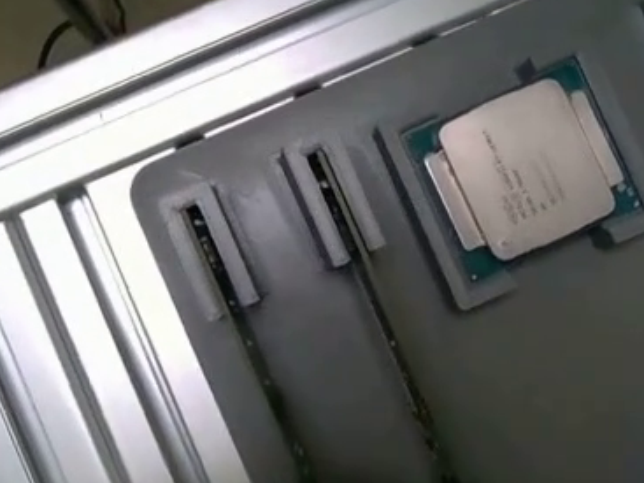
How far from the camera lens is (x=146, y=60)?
8.26 inches

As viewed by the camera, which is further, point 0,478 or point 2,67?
point 2,67

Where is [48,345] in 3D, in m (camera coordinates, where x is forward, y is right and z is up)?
(0.205, -0.084, -0.032)

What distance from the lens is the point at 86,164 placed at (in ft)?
0.681

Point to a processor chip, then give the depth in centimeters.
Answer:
(522, 174), 19.6 centimeters

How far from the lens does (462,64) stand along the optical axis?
21.1 centimetres

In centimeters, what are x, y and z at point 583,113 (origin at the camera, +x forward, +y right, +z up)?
(20.0, 7.2, 3.6)

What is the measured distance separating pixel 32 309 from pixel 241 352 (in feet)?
0.218

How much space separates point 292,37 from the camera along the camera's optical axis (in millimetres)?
220

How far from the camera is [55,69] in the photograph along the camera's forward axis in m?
0.207

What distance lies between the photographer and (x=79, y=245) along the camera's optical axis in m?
0.210

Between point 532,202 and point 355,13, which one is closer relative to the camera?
point 532,202

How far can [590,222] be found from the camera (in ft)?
0.650

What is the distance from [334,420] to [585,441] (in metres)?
0.073

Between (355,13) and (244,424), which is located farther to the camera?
(355,13)

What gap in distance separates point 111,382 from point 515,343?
0.121 meters

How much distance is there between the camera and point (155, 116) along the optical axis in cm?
21.0

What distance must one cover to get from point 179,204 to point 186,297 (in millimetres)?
35

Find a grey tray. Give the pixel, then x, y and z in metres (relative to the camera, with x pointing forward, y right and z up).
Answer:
[608, 383], at (0.209, 0.083, -0.042)
